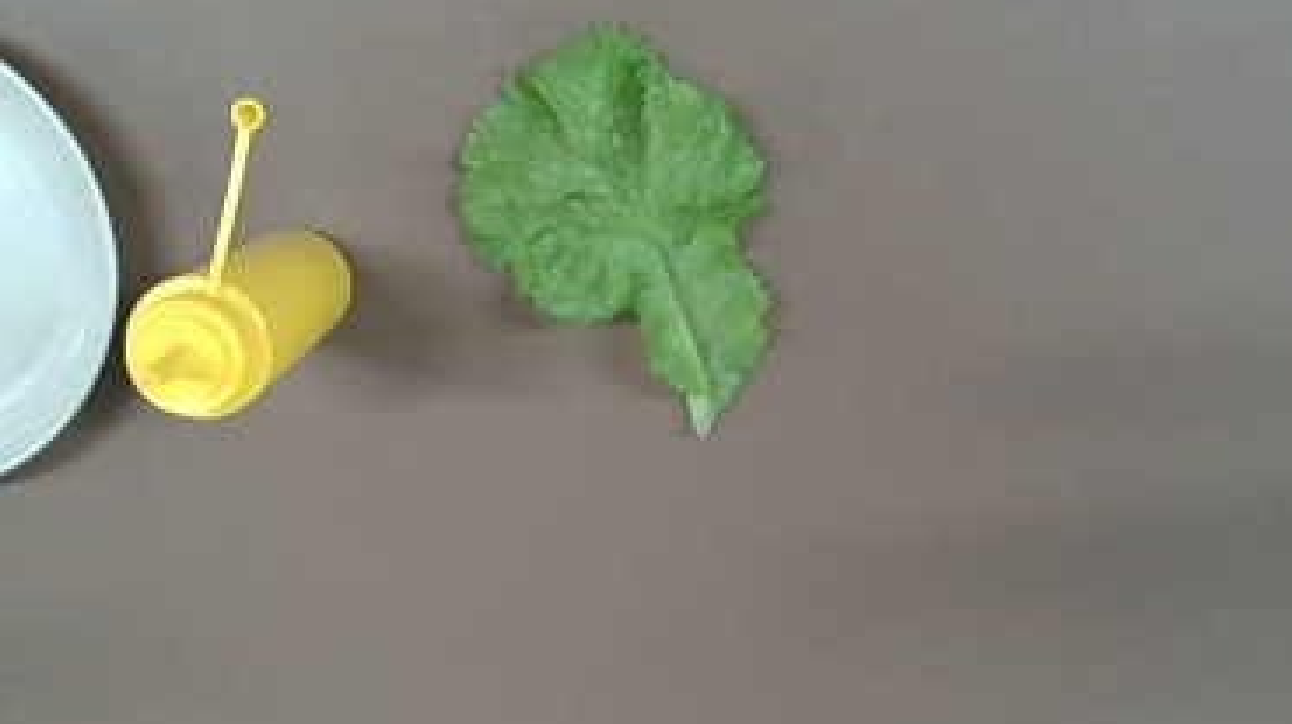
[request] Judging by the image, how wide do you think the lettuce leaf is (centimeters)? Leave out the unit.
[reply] 14
